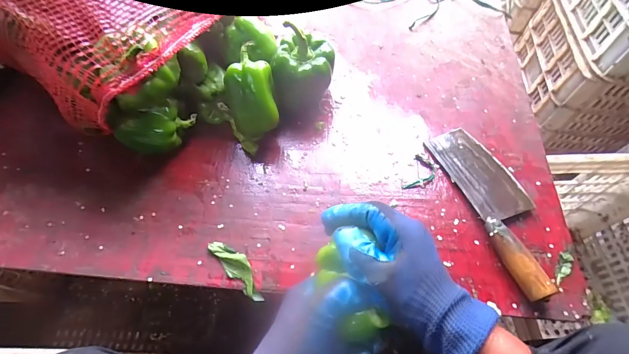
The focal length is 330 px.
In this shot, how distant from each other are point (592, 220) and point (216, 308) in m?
0.831

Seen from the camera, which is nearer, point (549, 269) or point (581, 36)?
point (549, 269)

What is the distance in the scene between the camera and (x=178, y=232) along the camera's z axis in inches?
17.02

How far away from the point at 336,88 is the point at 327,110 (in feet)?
0.173

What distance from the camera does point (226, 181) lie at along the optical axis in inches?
18.43

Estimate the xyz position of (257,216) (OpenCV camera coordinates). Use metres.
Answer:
(-0.077, 0.053, 0.441)

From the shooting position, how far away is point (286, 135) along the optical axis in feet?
1.662

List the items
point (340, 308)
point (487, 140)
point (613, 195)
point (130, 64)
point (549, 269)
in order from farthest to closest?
point (613, 195)
point (487, 140)
point (549, 269)
point (130, 64)
point (340, 308)

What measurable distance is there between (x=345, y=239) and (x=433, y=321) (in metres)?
0.095

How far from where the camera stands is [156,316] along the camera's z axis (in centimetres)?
70.7

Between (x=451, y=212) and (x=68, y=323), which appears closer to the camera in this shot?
(x=451, y=212)

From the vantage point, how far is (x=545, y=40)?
2.552 feet

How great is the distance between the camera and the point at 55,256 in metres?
0.415

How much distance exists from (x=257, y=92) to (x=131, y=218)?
0.239 metres

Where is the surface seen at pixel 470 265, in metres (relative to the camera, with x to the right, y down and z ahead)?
(0.193, 0.109, 0.405)

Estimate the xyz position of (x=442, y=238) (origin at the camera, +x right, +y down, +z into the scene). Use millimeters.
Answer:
(164, 79, 421)

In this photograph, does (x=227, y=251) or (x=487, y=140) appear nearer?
(x=227, y=251)

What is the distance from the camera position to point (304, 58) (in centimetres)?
46.9

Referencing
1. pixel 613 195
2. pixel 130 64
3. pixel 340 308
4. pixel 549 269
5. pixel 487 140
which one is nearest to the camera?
pixel 340 308

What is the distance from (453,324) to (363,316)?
0.074 meters

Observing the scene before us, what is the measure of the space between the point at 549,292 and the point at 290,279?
0.288 metres

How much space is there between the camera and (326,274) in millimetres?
317

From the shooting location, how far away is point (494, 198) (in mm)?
441
